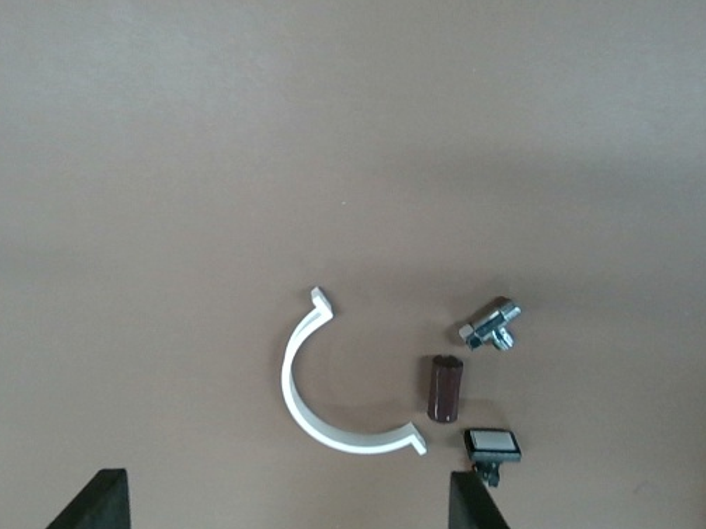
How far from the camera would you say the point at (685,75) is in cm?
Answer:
47.4
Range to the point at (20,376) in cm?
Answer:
53.5
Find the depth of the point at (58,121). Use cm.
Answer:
47.0
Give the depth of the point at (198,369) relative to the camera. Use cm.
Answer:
53.7
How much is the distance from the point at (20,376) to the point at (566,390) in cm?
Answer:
55.9
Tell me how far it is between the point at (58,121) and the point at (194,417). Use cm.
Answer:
31.2
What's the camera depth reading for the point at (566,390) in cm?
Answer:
55.2
